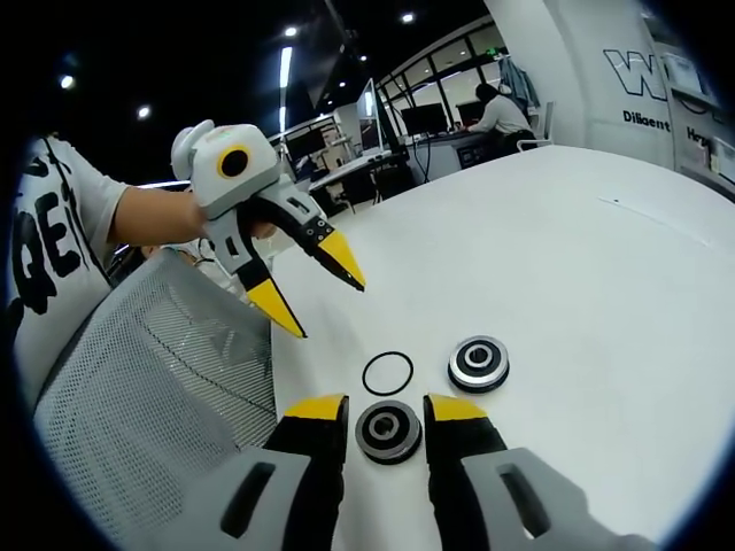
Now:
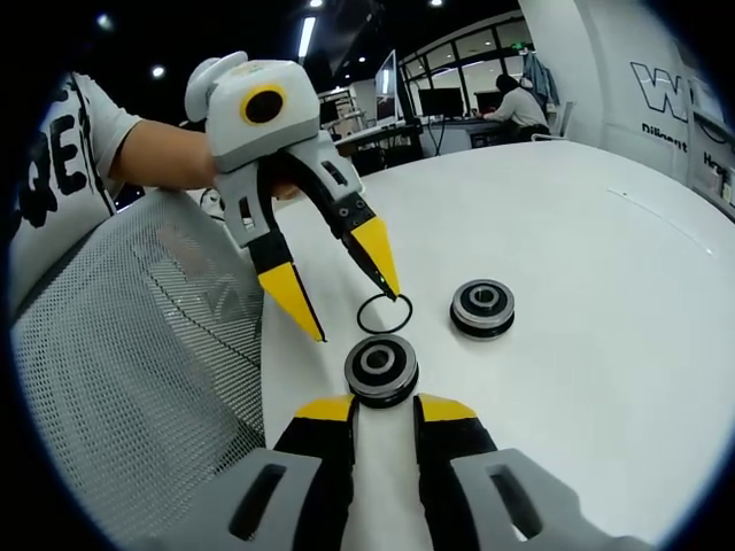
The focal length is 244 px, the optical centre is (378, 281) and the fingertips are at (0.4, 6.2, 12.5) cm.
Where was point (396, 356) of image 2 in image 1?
[400, 422]
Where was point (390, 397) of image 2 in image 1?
[398, 457]
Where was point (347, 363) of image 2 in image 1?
[357, 427]
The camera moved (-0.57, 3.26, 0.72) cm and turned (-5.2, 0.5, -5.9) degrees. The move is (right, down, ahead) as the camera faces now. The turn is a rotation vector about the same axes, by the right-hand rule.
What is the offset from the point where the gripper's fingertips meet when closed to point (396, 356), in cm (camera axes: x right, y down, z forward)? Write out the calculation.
In image 1: (400, 422)
Lens distortion: too large to triangulate
Depth by eye: about 13.1 cm
Right of the camera: about 1.0 cm
Down from the camera: about 4.2 cm
From the fingertips = (right, down, depth) - fingertips = (1.0, 4.2, 13.1) - (0.4, 6.2, 12.5) = (0.6, -2.0, 0.6) cm
Is that point where the fingertips would close? no
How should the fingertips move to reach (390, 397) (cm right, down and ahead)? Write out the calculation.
In image 1: (398, 457)
Lens distortion: too large to triangulate
Depth by eye: about 11.8 cm
Right of the camera: about 0.6 cm
Down from the camera: about 6.1 cm
From the fingertips = (right, down, depth) - fingertips = (0.6, 6.1, 11.8) - (0.4, 6.2, 12.5) = (0.2, -0.1, -0.7) cm
Is that point where the fingertips would close? yes
